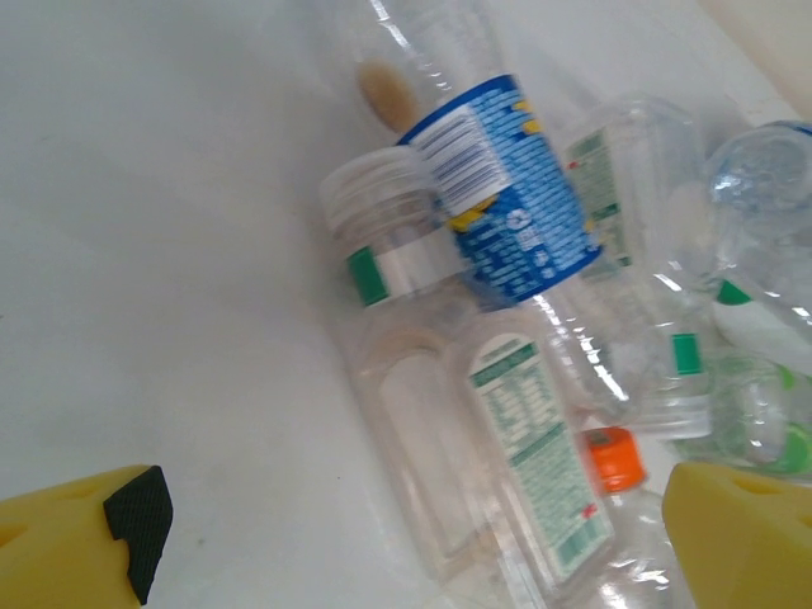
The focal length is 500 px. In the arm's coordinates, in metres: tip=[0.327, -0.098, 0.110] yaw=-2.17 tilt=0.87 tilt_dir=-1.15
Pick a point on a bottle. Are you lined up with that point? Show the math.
Bottle: pixel (461, 379)
Going straight down, the gripper lands at: (271, 467)
Gap right in the picture ≈ 0.039 m
Gap up in the picture ≈ 0.027 m
Picture right, in the arm's axes = (cos(yaw), sin(yaw)) = (cos(-2.17), sin(-2.17)) = (-0.564, -0.826)
Picture up, in the arm's axes = (-sin(yaw), cos(yaw)) = (0.826, -0.564)
Move = gap right · picture right + gap up · picture up = 0.039 · (-0.564, -0.826) + 0.027 · (0.826, -0.564) = (0.000, -0.047) m
Goal = tip + move = (0.327, -0.098) + (0.000, -0.047) = (0.327, -0.145) m
Length of the move = √(0.000² + (-0.047)²) = 0.047 m
Lined up (within 0.02 m)? 0.047 ≥ 0.02, so no
